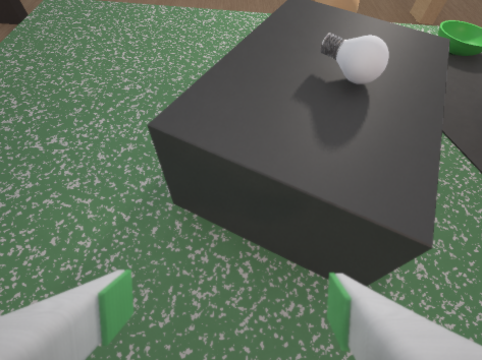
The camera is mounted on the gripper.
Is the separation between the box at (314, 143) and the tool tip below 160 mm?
Yes
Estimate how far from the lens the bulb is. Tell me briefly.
Around 166 mm.
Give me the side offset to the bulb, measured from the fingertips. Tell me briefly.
75 mm to the right or so.
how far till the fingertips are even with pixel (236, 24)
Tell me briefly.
Around 357 mm to go.
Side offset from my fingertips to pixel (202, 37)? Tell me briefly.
73 mm to the left, more or less.
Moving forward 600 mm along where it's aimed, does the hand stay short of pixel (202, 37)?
No
